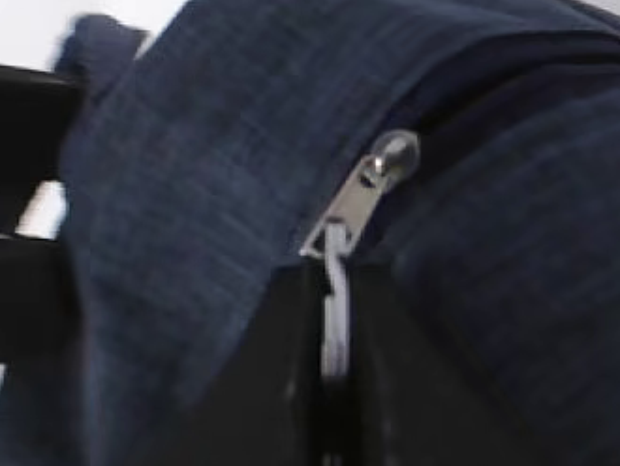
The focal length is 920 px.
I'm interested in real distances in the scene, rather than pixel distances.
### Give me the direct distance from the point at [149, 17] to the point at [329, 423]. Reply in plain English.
~17.2 inches

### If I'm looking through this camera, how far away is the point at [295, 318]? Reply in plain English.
Maybe 4.0 inches.

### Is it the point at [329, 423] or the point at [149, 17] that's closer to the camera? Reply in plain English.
The point at [329, 423], by the look of it.

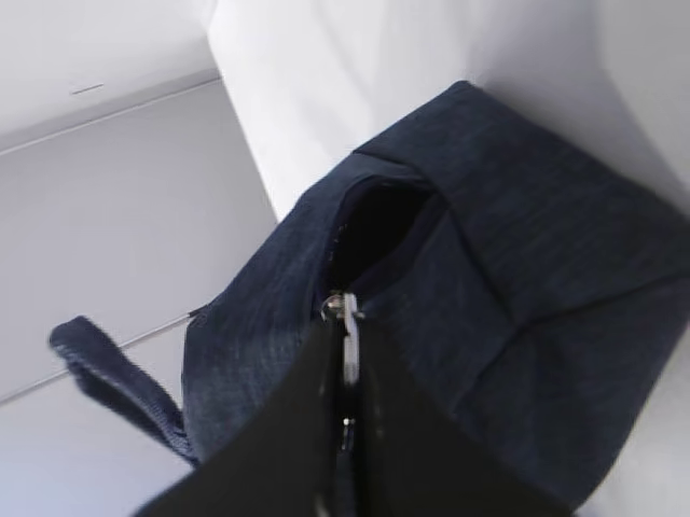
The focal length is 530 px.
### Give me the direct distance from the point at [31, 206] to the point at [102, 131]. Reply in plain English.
~7.9 inches

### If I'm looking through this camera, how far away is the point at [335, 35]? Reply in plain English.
Maybe 14.6 inches.

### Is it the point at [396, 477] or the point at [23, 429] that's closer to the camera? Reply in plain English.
The point at [396, 477], by the look of it.

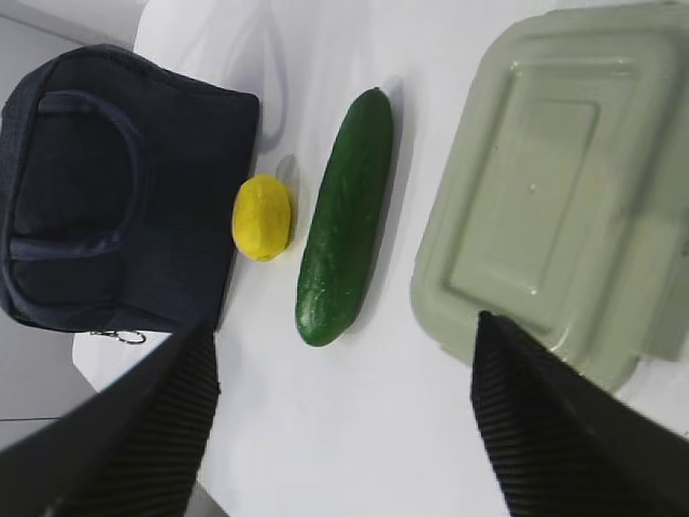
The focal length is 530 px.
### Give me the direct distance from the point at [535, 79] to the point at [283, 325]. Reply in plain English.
~11.0 inches

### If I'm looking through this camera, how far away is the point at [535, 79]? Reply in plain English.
Maybe 8.2 inches.

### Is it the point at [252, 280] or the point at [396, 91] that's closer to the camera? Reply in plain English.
The point at [396, 91], by the look of it.

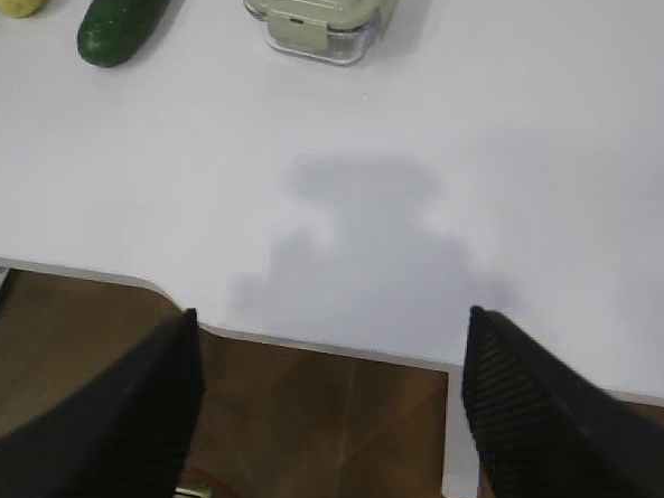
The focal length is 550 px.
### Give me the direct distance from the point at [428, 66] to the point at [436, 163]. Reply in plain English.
~3.7 inches

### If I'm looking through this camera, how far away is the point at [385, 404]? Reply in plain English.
Maybe 42.0 inches.

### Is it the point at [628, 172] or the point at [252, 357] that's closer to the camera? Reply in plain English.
The point at [628, 172], by the look of it.

